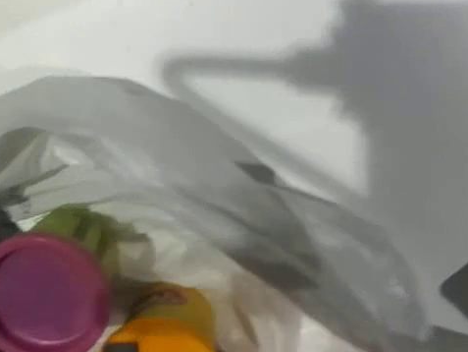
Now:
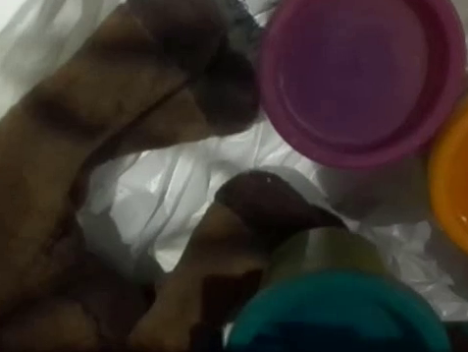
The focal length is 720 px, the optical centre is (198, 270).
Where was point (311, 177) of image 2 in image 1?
hidden
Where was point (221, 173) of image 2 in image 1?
out of view
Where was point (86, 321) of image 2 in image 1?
out of view
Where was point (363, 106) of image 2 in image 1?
[48, 322]
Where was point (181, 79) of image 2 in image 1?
out of view
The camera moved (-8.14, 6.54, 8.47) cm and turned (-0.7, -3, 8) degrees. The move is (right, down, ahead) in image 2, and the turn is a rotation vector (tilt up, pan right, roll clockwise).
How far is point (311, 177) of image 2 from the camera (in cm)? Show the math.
Same point in image 1: hidden, so can't triangulate
Depth ≈ 24.3 cm
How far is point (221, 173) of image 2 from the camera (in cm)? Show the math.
Same point in image 1: out of view, so can't triangulate
Depth ≈ 24.3 cm
